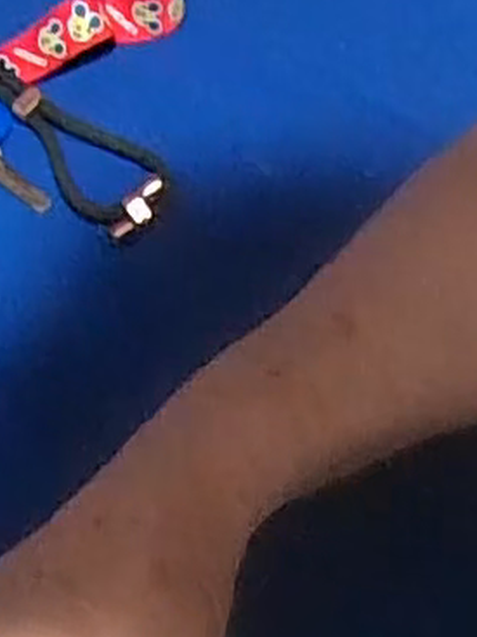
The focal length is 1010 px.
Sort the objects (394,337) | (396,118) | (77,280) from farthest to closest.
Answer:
(396,118)
(77,280)
(394,337)

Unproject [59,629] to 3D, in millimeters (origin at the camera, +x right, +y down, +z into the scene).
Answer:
(-42, 72, 229)

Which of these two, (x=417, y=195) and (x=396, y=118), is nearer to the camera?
(x=417, y=195)

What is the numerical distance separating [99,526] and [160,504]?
0.053ft

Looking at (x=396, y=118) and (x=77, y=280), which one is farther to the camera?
(x=396, y=118)

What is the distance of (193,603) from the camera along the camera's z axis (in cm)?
23.7

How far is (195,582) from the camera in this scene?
0.239 m

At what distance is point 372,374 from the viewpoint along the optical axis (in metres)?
0.294

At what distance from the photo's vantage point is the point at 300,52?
534 millimetres

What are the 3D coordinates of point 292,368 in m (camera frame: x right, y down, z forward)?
(0.015, 0.014, 0.279)

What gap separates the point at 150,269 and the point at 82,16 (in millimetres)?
118

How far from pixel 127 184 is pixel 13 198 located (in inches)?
1.87

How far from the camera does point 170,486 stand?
25.6 cm

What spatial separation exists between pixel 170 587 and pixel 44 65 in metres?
0.278

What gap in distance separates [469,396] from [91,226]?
169 mm

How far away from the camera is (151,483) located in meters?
0.257

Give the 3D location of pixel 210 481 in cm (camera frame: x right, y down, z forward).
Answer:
(-0.7, 4.3, 26.1)

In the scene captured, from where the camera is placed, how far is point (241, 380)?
0.276m

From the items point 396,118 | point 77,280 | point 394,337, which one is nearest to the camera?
point 394,337

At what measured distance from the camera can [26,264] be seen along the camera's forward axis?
15.89 inches

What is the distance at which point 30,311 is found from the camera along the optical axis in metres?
0.392

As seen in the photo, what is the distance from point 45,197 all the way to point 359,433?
18.5cm
